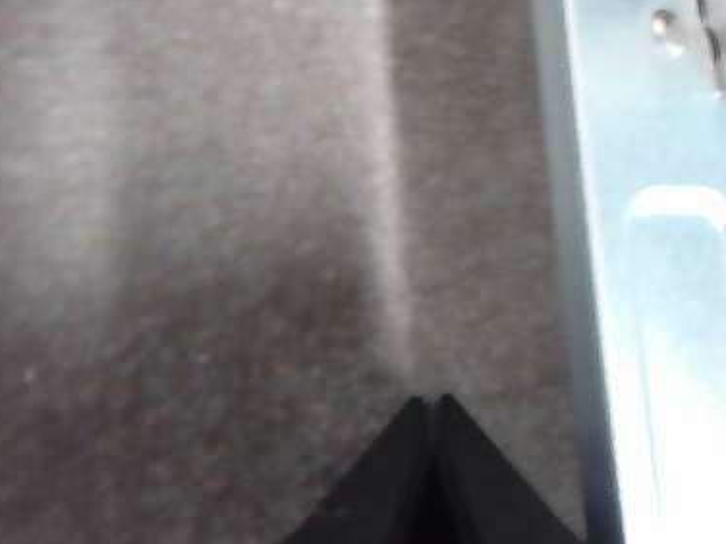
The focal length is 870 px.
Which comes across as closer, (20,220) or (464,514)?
(464,514)

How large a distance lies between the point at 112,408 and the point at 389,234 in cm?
4.8

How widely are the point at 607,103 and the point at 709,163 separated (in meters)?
0.02

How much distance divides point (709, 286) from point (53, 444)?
8.1 cm

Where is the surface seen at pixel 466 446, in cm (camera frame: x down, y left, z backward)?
(2.0, -1.2, -10.3)

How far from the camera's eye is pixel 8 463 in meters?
0.11

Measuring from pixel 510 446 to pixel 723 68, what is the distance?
0.07 m

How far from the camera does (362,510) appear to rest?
92 mm

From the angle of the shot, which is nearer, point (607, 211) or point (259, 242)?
point (607, 211)

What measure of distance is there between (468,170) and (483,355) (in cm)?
3.1

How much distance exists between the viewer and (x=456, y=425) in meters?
0.11

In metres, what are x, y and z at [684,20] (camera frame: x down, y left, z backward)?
(-0.032, -0.041, -0.107)

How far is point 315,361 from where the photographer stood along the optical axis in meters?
0.13

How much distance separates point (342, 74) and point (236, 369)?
49mm

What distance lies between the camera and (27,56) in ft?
0.38

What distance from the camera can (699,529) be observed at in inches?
3.88

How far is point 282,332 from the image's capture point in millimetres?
127

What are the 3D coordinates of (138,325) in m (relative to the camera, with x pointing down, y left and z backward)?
(0.007, 0.029, -0.118)

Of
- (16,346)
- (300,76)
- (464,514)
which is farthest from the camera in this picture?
(300,76)

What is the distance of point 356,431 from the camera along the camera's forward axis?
0.13 m

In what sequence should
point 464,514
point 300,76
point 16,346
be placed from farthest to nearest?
1. point 300,76
2. point 16,346
3. point 464,514

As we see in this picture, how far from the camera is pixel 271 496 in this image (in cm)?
12.4

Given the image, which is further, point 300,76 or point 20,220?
point 300,76
